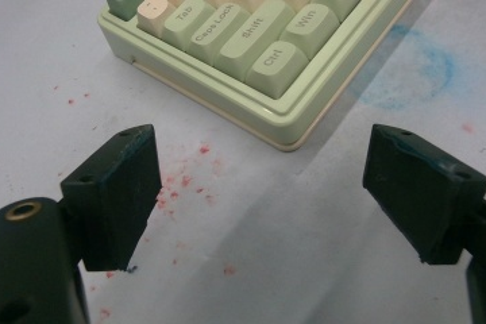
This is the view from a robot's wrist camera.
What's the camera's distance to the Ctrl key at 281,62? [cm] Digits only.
11.6
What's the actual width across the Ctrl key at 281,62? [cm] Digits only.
2.2
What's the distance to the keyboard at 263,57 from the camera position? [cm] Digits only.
12.1
